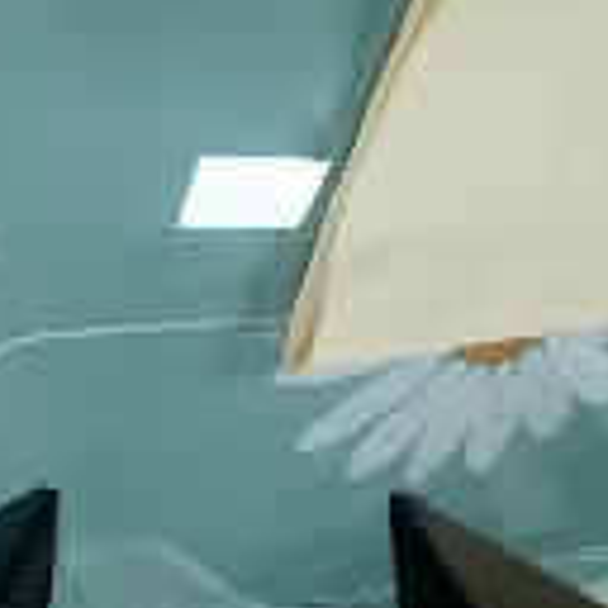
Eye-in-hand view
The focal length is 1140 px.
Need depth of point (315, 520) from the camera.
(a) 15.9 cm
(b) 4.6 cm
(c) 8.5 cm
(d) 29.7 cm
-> d
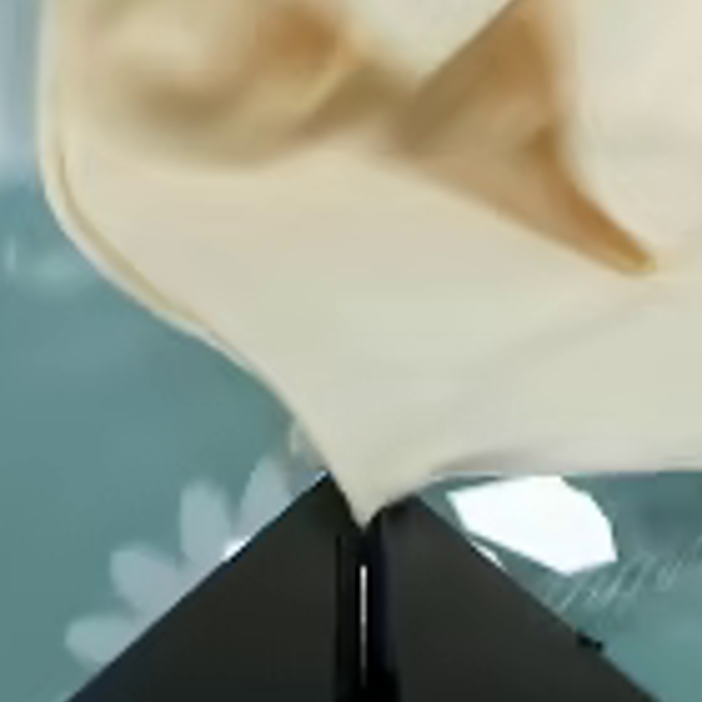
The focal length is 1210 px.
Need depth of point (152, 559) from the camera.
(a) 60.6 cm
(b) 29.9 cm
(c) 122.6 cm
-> b
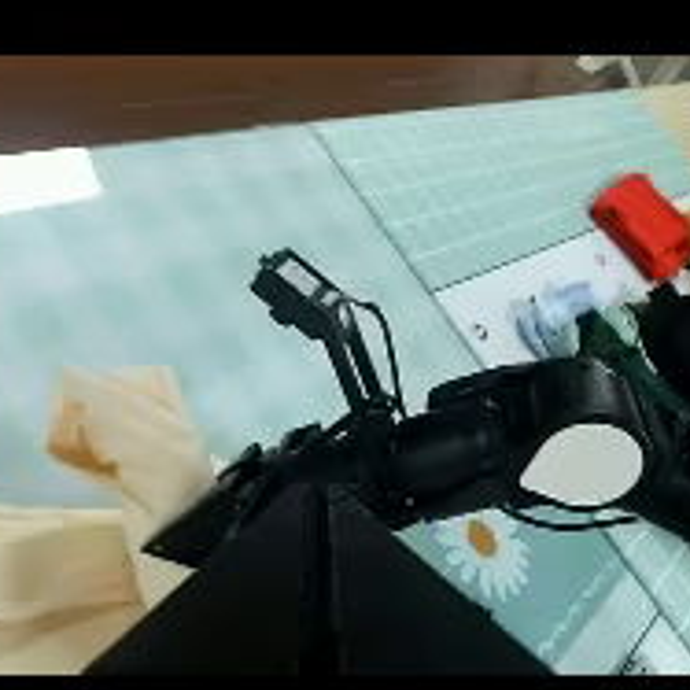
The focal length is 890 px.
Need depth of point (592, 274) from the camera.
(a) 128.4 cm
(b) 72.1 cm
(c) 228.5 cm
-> a
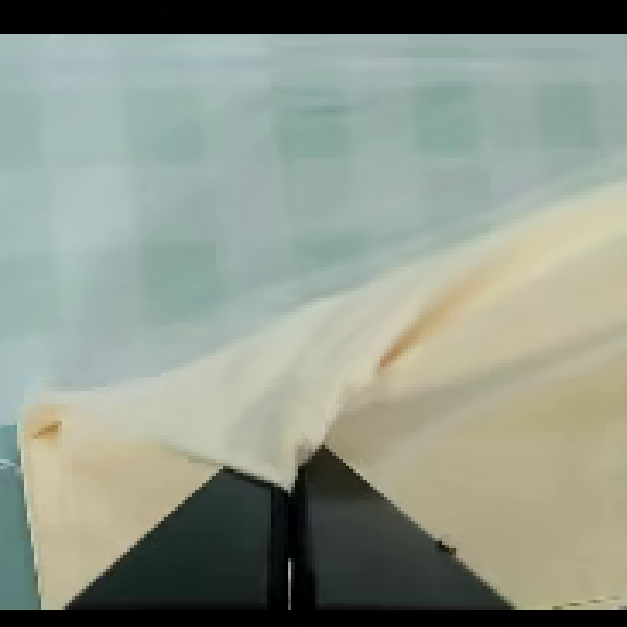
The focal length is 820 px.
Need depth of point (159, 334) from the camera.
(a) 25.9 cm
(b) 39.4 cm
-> b
